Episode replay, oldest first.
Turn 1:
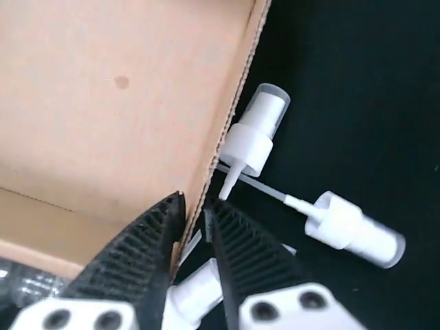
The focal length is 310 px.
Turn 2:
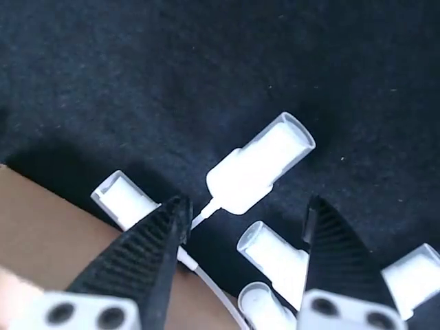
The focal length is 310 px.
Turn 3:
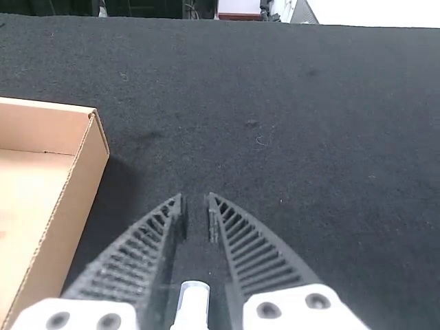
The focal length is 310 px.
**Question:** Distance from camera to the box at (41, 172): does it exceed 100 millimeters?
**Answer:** Yep

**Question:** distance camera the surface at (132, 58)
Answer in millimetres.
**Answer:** Judging by eye, the surface at (132, 58) is 332 millimeters from the camera.

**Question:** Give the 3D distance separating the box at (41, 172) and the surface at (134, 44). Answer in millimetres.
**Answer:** Going straight from the box at (41, 172) to the surface at (134, 44) covers 180 millimeters.

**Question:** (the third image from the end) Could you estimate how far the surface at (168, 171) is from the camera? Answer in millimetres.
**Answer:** The surface at (168, 171) is at a depth of 156 millimeters.

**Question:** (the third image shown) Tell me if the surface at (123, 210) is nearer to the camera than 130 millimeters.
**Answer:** Nope

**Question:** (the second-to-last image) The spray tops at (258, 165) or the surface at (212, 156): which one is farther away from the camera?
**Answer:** For the spray tops at (258, 165) versus the surface at (212, 156), the deeper object is the surface at (212, 156).

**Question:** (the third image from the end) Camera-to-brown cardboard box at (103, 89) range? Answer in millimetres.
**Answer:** The brown cardboard box at (103, 89) appears at a camera distance of 160 millimeters.

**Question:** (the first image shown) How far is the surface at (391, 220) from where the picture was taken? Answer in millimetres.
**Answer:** The z-distance from the camera to the surface at (391, 220) is 168 millimeters.

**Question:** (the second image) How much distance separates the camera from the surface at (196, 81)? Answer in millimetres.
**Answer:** The photo places the surface at (196, 81) at a depth of 127 millimeters.

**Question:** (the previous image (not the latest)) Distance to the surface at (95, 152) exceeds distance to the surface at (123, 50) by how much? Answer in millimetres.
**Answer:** The distance from the camera to the surface at (95, 152) exceeds that to the surface at (123, 50) by 22 millimeters.

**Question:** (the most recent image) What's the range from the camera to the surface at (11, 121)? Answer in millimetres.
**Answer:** In camera coordinates, the surface at (11, 121) has a depth of 228 millimeters.

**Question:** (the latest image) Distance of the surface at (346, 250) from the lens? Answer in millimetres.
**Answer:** The depth of the surface at (346, 250) is 220 millimeters.

